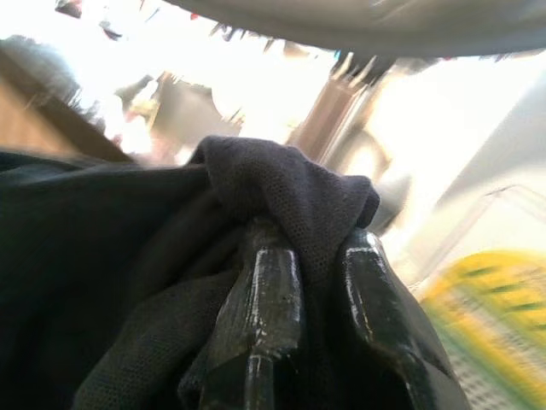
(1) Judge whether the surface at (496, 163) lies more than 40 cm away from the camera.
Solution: No
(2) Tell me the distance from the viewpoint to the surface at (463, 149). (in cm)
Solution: 18.8
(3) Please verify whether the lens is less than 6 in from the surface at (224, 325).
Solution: Yes
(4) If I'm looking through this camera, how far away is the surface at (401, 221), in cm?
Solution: 21.5
